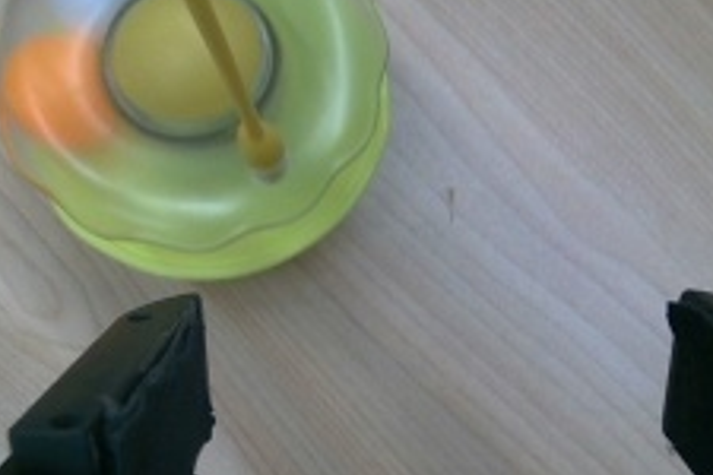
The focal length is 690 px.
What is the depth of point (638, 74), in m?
0.221
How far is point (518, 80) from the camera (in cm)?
21.5
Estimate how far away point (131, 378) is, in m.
0.075
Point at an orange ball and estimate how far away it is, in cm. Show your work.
Location: (55, 96)
Edges: (39, 36), (72, 149)
Size in the image = sqrt((72 - 39)^2 + (149 - 36)^2) = 118 px
Physical size ≈ 2.5 cm
Depth = focal length * physical size / size in the image = 690 * 2.5 / 118 = 14.6 cm
